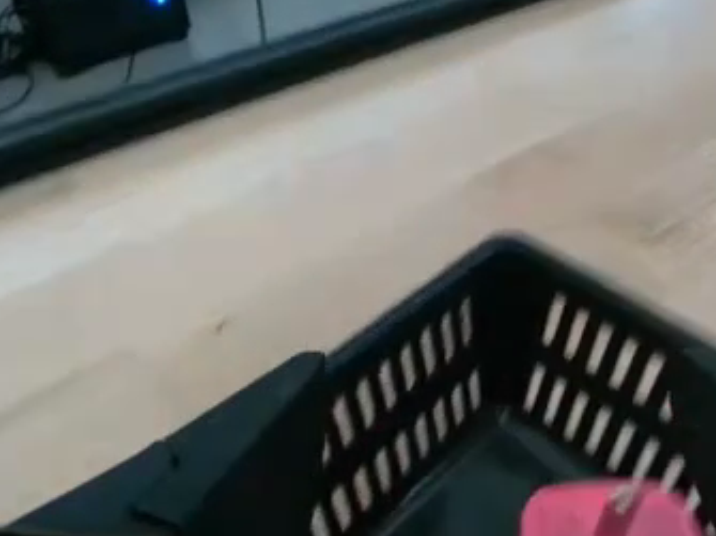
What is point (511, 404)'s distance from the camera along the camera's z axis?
195 mm

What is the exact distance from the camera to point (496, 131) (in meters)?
0.315

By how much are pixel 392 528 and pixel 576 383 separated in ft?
0.197

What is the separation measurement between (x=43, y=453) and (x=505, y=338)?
0.439ft

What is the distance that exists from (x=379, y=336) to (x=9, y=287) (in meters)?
0.162

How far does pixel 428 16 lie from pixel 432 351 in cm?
26.3

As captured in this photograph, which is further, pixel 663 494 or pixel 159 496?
pixel 663 494

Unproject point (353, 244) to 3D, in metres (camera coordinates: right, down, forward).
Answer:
(-0.001, -0.009, 0.264)

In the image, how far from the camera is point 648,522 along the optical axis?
0.437 feet

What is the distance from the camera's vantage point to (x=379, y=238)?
0.873ft

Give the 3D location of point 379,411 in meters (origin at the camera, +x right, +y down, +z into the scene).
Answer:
(0.006, 0.034, 0.168)

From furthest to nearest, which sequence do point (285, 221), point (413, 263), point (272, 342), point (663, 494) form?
point (285, 221), point (413, 263), point (272, 342), point (663, 494)

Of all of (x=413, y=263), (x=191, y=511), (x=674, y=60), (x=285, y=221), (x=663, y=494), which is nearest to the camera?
(x=191, y=511)

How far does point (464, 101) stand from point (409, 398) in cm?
20.5

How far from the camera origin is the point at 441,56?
37.4 cm

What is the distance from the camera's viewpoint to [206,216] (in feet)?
0.925

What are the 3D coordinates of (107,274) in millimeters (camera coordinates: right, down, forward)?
(-89, 2, 261)

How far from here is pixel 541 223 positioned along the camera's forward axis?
266mm

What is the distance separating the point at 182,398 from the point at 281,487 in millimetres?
140

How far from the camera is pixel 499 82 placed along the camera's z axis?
34.9 cm

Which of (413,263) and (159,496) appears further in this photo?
(413,263)

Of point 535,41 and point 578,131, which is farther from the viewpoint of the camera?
point 535,41

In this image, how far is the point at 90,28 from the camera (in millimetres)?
2295
